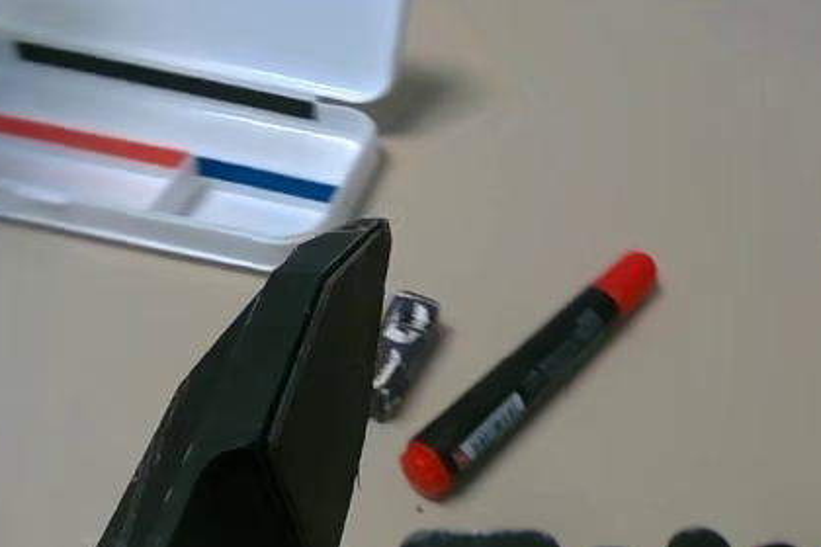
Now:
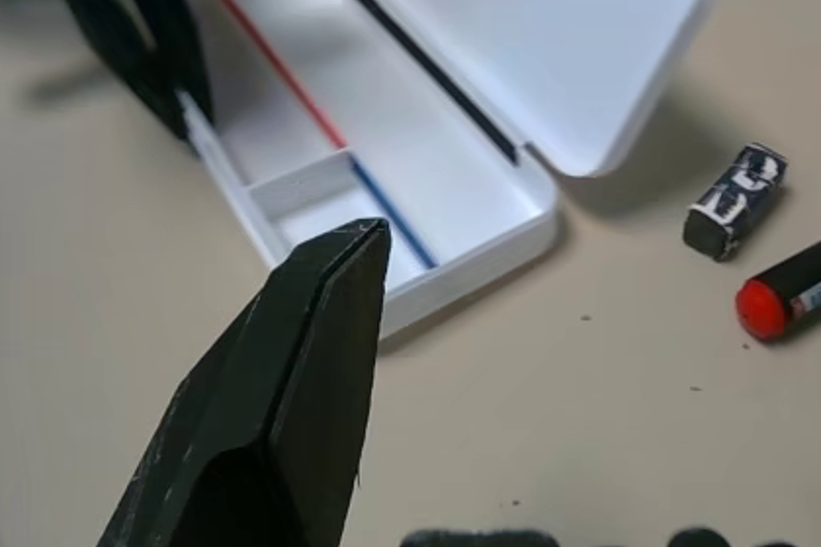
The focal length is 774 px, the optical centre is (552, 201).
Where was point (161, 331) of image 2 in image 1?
out of view
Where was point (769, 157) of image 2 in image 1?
[418, 304]
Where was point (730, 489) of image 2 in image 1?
out of view
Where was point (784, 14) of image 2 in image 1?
[425, 149]
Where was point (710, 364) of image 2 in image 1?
[382, 542]
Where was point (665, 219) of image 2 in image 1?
hidden
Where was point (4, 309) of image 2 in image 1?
out of view
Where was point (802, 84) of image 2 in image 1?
[448, 218]
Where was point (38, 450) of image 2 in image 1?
out of view
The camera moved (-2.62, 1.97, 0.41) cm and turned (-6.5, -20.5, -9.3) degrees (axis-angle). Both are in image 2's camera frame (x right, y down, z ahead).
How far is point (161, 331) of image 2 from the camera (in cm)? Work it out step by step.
Same point in image 1: out of view, so can't triangulate
Estimated depth ≈ 22.7 cm
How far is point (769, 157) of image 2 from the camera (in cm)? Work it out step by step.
Same point in image 1: (418, 304)
Lens distortion: small
Corrected for the turn = (418, 304) rotated by (6.5, 20.5, 9.3) degrees = (689, 215)
Parallax in x = 689 - 769 = -80 px
Pixels from centre = 689 - 552 = 137 px
Depth = (focal length × move right - pixels from centre × move ahead) / parallax = (774 × (-2.62) - 137 × 0.41) / (-80) = (-2027.88 - 56.17) / (-80) = -2084.05 / (-80) = 26.1 cm
